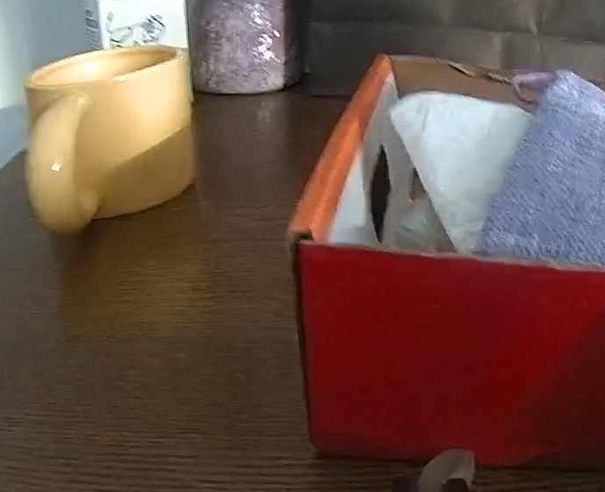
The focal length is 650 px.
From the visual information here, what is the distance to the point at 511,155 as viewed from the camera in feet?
0.69

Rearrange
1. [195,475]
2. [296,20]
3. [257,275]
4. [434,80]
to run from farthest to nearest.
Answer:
[296,20] > [434,80] > [257,275] > [195,475]

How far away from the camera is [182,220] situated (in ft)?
1.12

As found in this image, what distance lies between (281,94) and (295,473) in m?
0.42

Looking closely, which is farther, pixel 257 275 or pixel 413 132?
pixel 257 275

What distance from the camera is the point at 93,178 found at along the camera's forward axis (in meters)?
0.33

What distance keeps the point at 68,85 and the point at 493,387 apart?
257 millimetres

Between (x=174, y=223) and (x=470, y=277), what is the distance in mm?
223

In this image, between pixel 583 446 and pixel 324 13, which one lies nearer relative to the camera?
pixel 583 446

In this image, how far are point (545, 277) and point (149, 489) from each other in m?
0.13

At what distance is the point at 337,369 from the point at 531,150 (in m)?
0.10

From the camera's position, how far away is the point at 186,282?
284mm

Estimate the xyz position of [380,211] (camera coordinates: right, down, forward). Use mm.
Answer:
(29, -13, 242)

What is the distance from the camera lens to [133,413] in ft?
0.69

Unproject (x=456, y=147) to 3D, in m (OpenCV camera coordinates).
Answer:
(0.050, -0.033, 0.213)

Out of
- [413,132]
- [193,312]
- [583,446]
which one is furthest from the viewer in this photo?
[193,312]

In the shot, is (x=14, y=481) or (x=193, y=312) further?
(x=193, y=312)

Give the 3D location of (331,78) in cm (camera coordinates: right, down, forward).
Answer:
(2.1, -14.2, 54.5)

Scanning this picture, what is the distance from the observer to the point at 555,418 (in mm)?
160

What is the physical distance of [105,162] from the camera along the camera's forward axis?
328 mm

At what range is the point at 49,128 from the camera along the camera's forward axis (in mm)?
288

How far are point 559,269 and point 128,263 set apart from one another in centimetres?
21.7

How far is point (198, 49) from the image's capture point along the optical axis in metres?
0.56
